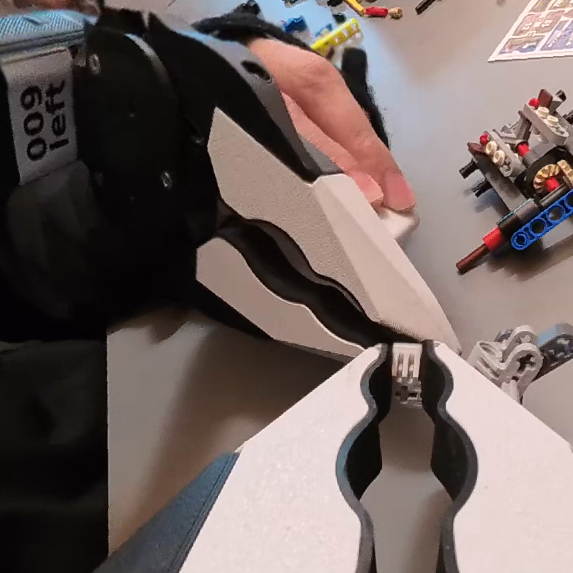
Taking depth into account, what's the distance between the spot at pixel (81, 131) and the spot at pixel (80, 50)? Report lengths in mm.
About 26 mm

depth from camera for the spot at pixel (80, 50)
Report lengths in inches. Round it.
About 9 in

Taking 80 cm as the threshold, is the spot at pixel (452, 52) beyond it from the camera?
No

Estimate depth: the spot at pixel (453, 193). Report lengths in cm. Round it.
About 27 cm

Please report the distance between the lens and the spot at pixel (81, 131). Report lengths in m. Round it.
About 0.23 m

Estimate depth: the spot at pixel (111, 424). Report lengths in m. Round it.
About 0.32 m

